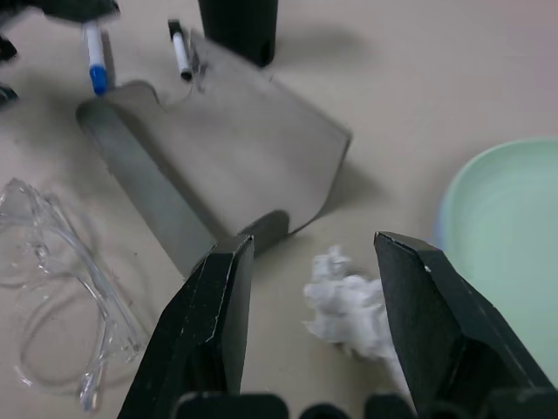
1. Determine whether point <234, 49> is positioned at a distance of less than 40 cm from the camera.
Yep
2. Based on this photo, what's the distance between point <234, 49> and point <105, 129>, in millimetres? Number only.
126
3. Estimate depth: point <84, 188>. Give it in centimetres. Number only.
19.9
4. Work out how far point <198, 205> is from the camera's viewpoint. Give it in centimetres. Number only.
18.9
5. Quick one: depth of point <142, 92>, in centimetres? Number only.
23.1
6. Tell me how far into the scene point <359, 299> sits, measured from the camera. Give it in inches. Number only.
6.3
